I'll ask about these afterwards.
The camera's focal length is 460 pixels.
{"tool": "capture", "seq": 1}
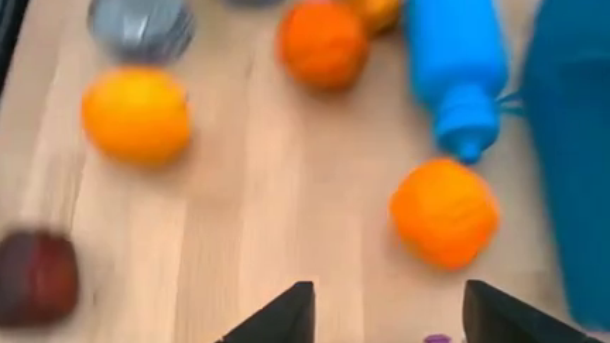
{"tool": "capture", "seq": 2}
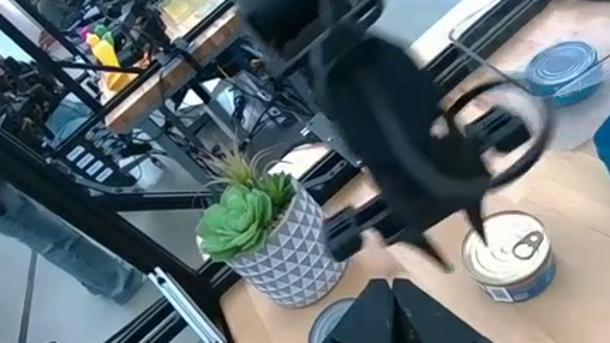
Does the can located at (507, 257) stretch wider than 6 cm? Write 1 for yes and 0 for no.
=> 1
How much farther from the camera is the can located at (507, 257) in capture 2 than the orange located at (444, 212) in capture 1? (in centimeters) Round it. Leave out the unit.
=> 15
